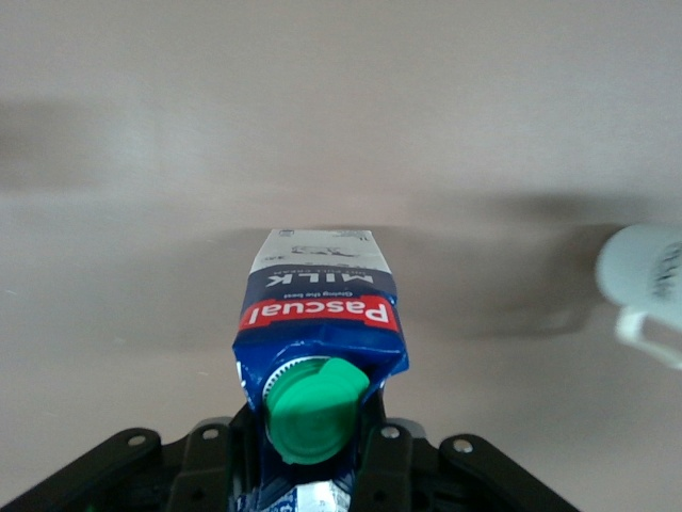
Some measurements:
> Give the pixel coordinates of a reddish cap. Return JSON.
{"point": null}
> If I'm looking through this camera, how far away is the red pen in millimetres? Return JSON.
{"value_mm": null}
